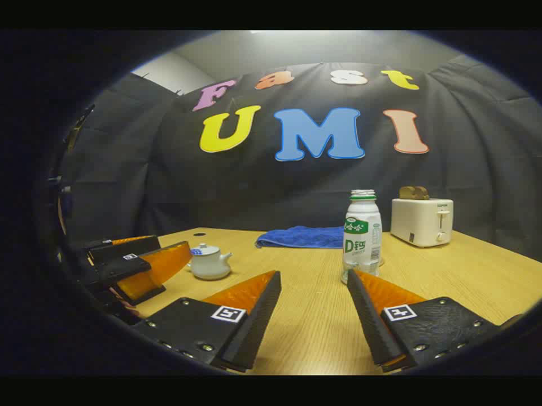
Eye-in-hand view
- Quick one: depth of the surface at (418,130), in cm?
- 46.5 centimeters
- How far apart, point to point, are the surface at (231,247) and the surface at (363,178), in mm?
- 554 millimeters
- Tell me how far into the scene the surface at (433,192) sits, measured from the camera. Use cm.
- 47.8 centimeters
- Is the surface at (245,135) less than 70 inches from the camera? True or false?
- true
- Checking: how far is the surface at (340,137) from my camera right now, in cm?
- 59.2 centimeters
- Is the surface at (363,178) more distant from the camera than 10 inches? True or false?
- true
